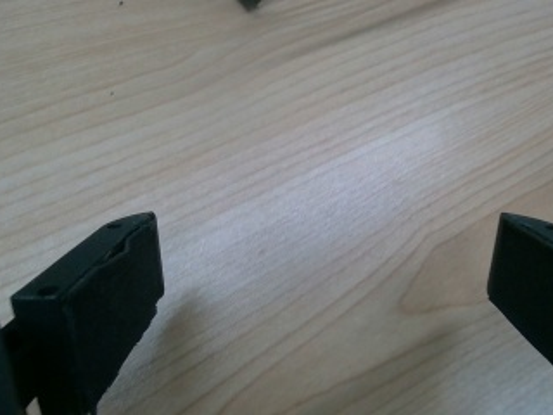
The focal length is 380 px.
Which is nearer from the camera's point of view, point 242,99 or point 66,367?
point 66,367

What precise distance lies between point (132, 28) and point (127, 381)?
145 mm

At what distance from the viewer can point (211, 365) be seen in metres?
0.101

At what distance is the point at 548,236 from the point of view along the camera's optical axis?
0.074 meters

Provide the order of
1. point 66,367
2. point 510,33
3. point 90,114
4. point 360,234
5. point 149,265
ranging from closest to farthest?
point 66,367 < point 149,265 < point 360,234 < point 90,114 < point 510,33

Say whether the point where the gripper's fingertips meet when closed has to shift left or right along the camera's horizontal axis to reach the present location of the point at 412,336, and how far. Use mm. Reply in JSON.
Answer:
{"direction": "right", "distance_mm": 25}

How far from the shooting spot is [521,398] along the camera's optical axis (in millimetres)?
97

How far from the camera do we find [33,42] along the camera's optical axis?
0.163 meters

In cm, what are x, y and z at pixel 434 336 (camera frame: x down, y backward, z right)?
(3.7, -10.5, 4.5)

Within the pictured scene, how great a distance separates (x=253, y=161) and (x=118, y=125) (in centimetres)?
5.3

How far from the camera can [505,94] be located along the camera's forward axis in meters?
0.153

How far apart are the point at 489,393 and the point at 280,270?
0.215ft

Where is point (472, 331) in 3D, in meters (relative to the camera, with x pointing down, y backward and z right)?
(0.036, -0.106, 0.057)

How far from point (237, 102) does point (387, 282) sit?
0.087 m

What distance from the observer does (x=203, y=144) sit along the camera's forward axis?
137mm

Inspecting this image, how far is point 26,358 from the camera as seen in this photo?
0.197 ft

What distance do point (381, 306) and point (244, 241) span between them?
0.150ft

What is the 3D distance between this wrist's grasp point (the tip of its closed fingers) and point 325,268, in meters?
0.011

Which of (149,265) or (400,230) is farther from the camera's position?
(400,230)

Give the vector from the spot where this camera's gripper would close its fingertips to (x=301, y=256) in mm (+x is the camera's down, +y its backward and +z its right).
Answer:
(8, -3, -6)

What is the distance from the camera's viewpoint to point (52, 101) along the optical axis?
0.479 ft

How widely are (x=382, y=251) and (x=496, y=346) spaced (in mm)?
41

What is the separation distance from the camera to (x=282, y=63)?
0.159 metres

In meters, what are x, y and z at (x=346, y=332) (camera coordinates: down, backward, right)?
(0.035, -0.105, 0.020)

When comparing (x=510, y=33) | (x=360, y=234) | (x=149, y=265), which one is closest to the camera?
(x=149, y=265)

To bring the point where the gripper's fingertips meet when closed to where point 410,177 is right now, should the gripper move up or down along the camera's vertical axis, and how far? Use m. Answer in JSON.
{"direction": "up", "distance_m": 0.018}
